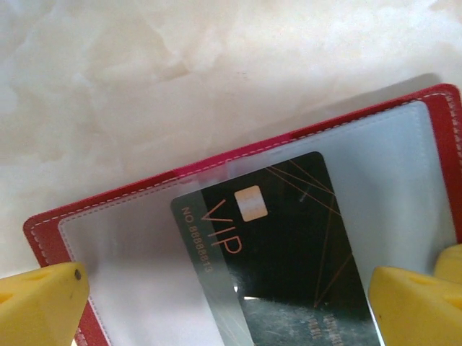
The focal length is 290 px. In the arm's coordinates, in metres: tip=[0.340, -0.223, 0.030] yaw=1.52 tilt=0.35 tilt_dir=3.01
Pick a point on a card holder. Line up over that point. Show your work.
Card holder: at (130, 196)
Going straight down, the gripper lands at: (227, 261)
Offset right in the picture: about -0.036 m
Offset up in the picture: about 0.024 m
Picture right, in the arm's axes = (cos(yaw), sin(yaw)) = (cos(1.52), sin(1.52)) = (0.051, 0.999)
Picture up, in the arm's axes = (-sin(yaw), cos(yaw)) = (-0.999, 0.051)
Move = offset right * picture right + offset up * picture up = -0.036 * (0.051, 0.999) + 0.024 * (-0.999, 0.051) = (-0.026, -0.035) m
New position = tip + move = (0.340, -0.223) + (-0.026, -0.035) = (0.314, -0.258) m
Distance to move = sqrt((-0.026)^2 + (-0.035)^2) = 0.044 m
Lined up before the move (within 0.02 m)? 0.044 >= 0.02, so no
